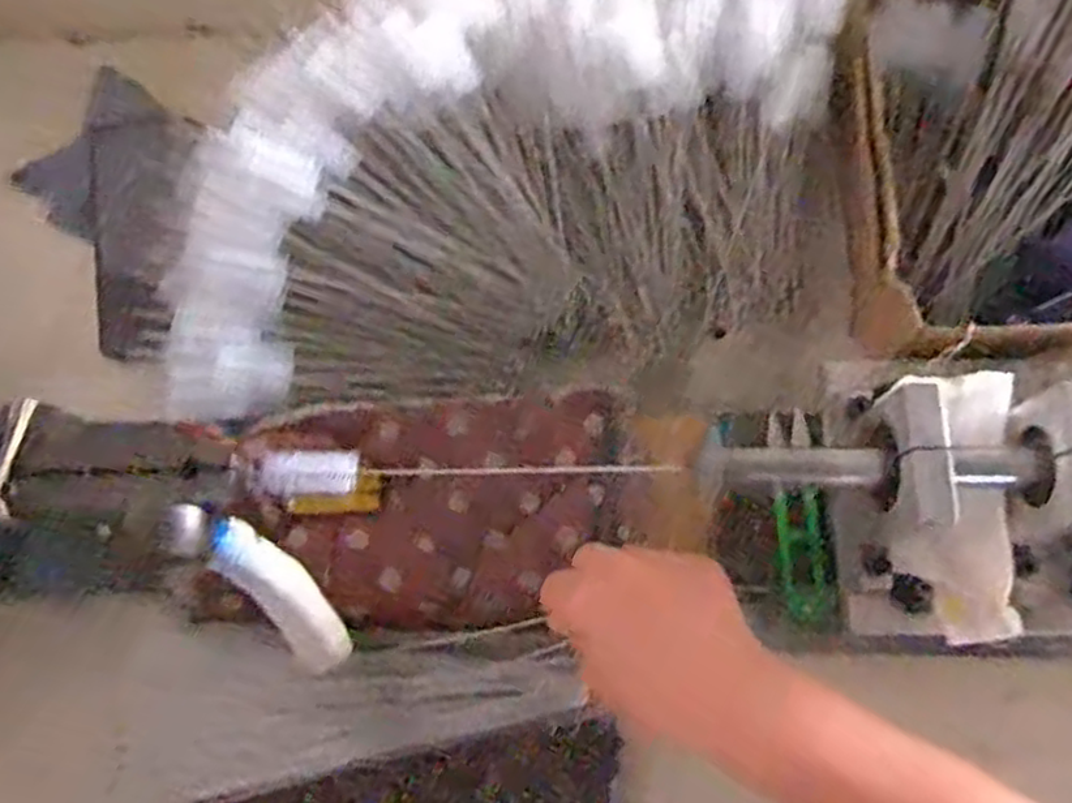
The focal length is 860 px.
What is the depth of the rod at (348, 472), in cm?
40.1
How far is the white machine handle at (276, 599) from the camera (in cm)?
42.5
